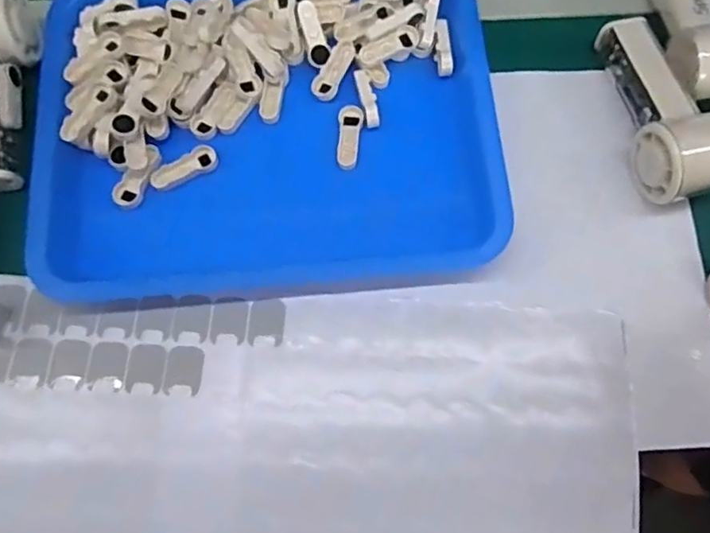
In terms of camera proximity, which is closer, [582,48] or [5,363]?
[5,363]

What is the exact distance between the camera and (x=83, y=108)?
0.454 meters

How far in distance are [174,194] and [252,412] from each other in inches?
6.89

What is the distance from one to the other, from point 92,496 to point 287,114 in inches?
11.91

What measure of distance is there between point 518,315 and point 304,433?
0.554 feet

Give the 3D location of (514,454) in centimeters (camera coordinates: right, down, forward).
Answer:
(10.7, 12.7, 39.6)

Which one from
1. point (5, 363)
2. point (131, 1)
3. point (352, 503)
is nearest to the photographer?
point (352, 503)

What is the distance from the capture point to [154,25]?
1.579 feet

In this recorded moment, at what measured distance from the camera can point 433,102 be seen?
18.42 inches

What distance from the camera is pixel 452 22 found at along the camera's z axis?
18.72 inches

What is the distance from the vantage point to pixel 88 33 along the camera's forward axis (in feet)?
1.558

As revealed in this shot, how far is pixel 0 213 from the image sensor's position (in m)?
0.465

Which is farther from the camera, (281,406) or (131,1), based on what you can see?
(131,1)

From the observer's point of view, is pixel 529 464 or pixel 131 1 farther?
pixel 131 1

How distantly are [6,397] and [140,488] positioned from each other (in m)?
0.114

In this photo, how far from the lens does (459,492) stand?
393 mm

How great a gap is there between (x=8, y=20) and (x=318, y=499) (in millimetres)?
412

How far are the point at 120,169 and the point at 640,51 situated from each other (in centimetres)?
40.6

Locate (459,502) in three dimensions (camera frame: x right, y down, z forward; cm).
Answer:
(7.0, 15.6, 39.1)

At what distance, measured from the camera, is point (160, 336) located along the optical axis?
42.7cm

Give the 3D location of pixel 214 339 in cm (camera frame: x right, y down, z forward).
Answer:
(-9.8, 5.1, 42.5)

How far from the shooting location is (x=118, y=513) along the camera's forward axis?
1.299 feet

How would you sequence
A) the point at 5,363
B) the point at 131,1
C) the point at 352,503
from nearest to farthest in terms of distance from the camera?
the point at 352,503 → the point at 5,363 → the point at 131,1
